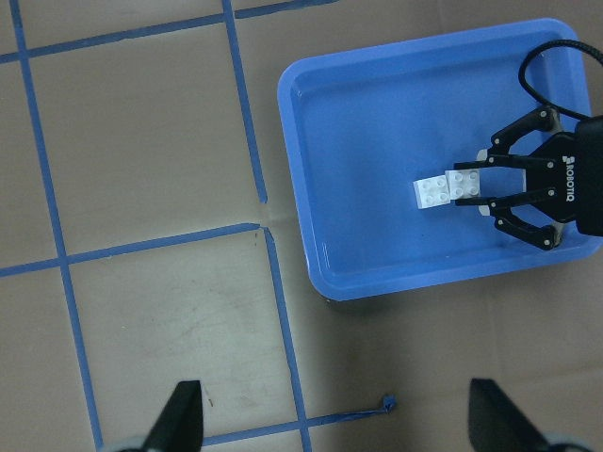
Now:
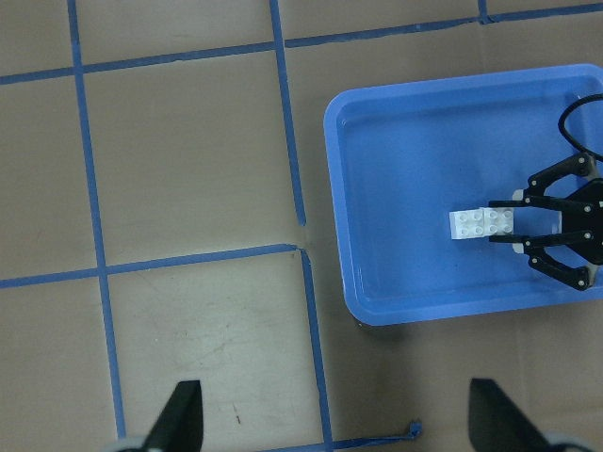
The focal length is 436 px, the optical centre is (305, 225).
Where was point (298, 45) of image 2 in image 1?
[248, 16]
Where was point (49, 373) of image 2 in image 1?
[17, 366]
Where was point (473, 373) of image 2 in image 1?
[445, 343]
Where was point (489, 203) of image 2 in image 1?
[454, 166]
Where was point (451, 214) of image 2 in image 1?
[415, 183]
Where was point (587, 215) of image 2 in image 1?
[550, 171]
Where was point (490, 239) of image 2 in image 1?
[456, 203]
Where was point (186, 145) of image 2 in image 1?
[139, 127]
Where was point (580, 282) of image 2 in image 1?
[546, 242]
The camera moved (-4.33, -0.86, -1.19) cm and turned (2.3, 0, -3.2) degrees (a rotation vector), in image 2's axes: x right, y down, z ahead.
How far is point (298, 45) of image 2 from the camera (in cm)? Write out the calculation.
Same point in image 1: (248, 16)
Lens distortion: small
Without the rotation = (248, 16) rotated by (-2.3, 0, 3.2) degrees = (260, 34)
Shift in x = 260 - 298 = -38 px
Pixels from centre = 260 - 305 = -45 px
Depth = (focal length * move right - pixels from centre * move ahead) / shift = (436 * (-4.33) - (-45) * (-1.19)) / (-38) = (-1887.88 - 53.55) / (-38) = -1941.43 / (-38) = 51.1 cm
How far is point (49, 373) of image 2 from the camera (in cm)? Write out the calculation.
Same point in image 1: (17, 366)
Lens distortion: small
Without the rotation = (17, 366) rotated by (-2.3, 0, 3.2) degrees = (5, 369)
Shift in x = 5 - 49 = -44 px
Pixels from centre = 5 - 305 = -300 px
Depth = (focal length * move right - pixels from centre * move ahead) / shift = (436 * (-4.33) - (-300) * (-1.19)) / (-44) = (-1887.88 - 357) / (-44) = -2244.88 / (-44) = 51.0 cm
